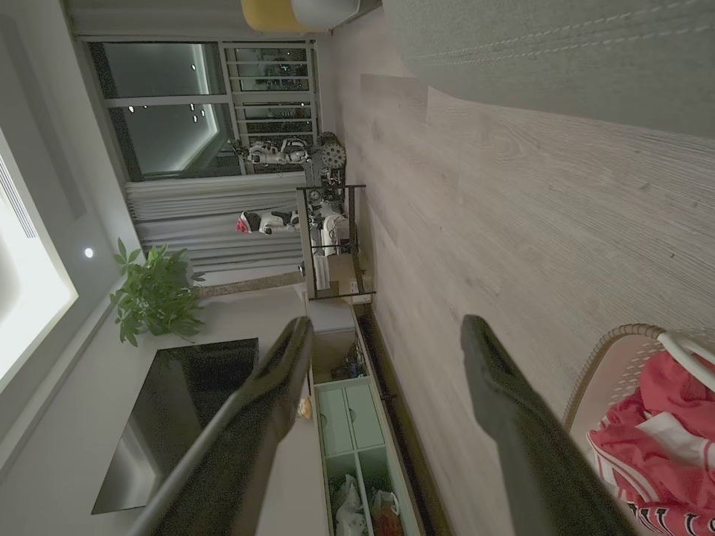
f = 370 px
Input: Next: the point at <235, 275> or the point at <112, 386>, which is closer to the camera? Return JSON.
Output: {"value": "point at <112, 386>"}
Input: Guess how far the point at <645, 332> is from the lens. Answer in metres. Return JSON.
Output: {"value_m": 0.35}
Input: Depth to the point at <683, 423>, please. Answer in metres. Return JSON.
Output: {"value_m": 0.34}
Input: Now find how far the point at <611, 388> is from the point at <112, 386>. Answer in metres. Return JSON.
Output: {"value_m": 3.11}
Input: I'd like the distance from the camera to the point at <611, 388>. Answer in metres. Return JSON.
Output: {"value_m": 0.43}
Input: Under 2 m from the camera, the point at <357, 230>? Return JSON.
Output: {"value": false}
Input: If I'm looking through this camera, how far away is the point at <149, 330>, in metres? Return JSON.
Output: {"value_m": 3.14}
